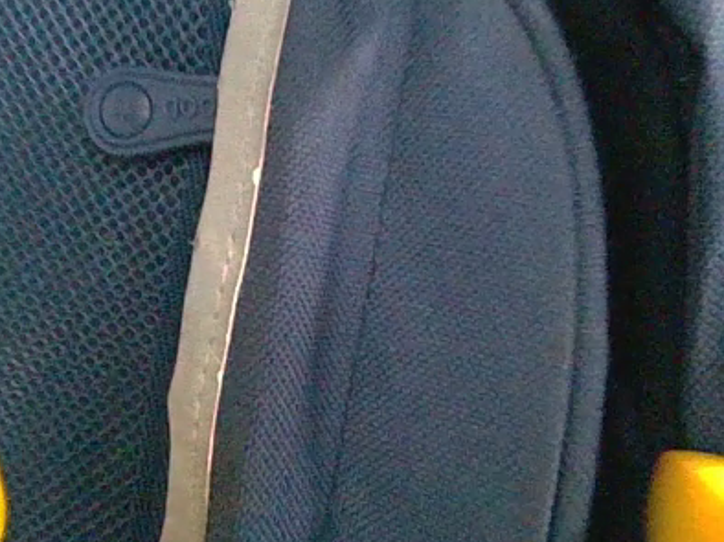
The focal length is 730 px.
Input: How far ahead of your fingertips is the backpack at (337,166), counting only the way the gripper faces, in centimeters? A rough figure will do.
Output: 3
